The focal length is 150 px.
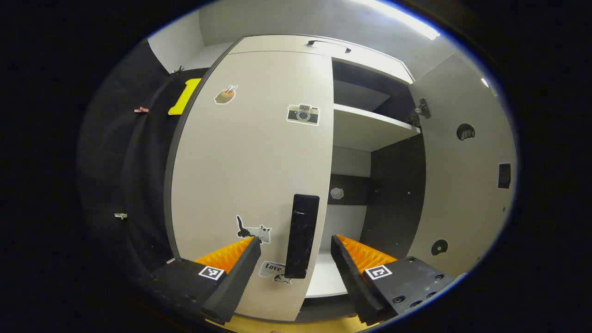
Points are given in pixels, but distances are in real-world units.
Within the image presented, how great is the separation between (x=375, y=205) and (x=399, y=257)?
0.732ft

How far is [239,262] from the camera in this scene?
0.09m

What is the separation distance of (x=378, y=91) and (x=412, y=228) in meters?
0.43

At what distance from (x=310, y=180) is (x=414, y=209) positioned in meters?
0.28

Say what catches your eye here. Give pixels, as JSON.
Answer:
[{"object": "handle", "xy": [329, 44]}]

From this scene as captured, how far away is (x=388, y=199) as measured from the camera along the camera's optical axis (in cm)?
37.7

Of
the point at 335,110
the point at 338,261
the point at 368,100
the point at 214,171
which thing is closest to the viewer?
the point at 338,261

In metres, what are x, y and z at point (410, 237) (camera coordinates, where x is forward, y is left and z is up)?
(0.246, -0.266, -0.187)

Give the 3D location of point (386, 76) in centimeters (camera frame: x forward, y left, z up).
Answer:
(25.8, -22.5, 27.2)

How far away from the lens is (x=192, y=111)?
0.635ft

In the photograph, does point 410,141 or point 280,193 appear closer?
point 280,193

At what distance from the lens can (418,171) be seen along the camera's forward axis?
266 mm

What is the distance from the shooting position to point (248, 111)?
206 mm

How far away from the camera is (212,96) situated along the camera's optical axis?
0.20 meters

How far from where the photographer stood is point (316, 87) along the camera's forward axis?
8.68 inches

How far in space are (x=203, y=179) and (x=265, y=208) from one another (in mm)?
104

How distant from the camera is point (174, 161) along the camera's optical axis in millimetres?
182

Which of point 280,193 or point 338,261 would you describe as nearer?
point 338,261
